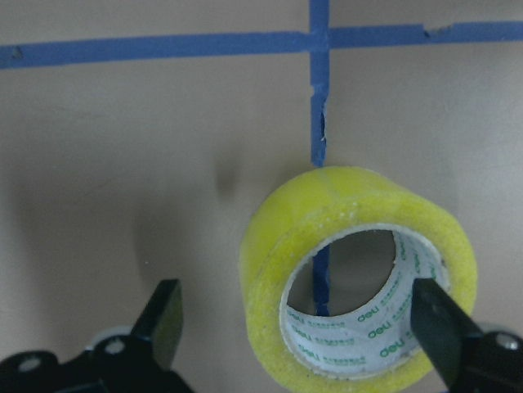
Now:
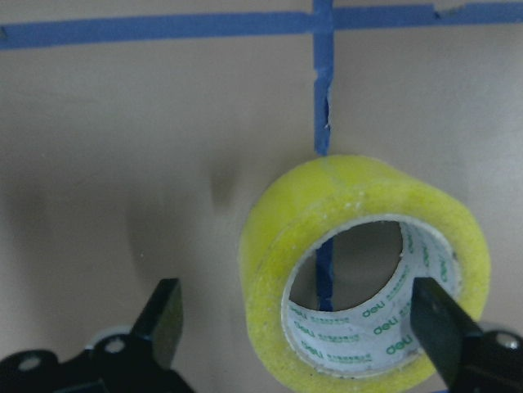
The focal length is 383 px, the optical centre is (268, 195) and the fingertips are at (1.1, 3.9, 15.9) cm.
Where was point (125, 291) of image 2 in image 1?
[128, 295]
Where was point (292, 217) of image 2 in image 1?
[290, 226]
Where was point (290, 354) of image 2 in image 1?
[288, 356]
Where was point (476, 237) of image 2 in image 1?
[463, 245]
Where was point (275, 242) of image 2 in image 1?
[274, 250]
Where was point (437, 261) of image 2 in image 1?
[427, 268]
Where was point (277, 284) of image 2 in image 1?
[275, 290]
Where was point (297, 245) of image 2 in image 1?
[294, 252]
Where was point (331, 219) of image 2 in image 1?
[326, 227]
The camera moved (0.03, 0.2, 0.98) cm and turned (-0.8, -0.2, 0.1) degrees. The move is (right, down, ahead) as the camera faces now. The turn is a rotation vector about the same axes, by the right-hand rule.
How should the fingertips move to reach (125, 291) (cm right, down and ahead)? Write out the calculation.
Same point in image 1: (128, 295)
Lens distortion: small
Corrected for the turn = (128, 295) rotated by (0.8, 0.2, -0.1) degrees = (130, 289)
Parallax in x = 130 − 125 = 5 px, too small to triangulate
Depth ≈ 20.4 cm
Right of the camera = (x − centre x) × depth / focal length = (125 − 268) × 20.4 / 383 = -7.6 cm
Down from the camera = (y − centre y) × depth / focal length = (291 − 195) × 20.4 / 383 = 5.1 cm
Offset = (right, down, depth) − fingertips = (-7.6, 5.1, 20.4) − (1.1, 3.9, 15.9) = (-8.7, 1.2, 4.5) cm
If I closed now, would that point be between the fingertips? no
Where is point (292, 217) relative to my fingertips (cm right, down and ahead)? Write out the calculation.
Same point in image 1: (290, 226)
Lens distortion: small
Corrected for the turn = (290, 226) rotated by (0.8, 0.2, -0.1) degrees = (291, 221)
Parallax in y = 221 − 217 = 4 px, too small to triangulate
Depth ≈ 15.4 cm
Right of the camera = (x − centre x) × depth / focal length = (292 − 268) × 15.4 / 383 = 1.0 cm
Down from the camera = (y − centre y) × depth / focal length = (217 − 195) × 15.4 / 383 = 0.9 cm
Offset = (right, down, depth) − fingertips = (1.0, 0.9, 15.4) − (1.1, 3.9, 15.9) = (-0.1, -3.0, -0.5) cm
If I closed now, would that point be between the fingertips? no
